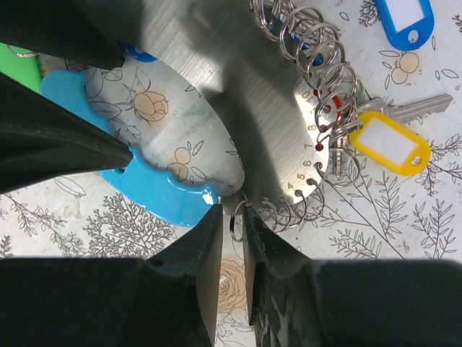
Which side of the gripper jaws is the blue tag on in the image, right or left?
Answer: Right.
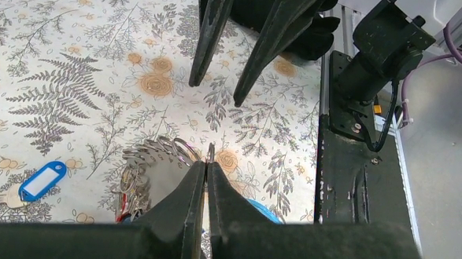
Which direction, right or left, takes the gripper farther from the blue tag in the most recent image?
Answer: Right.
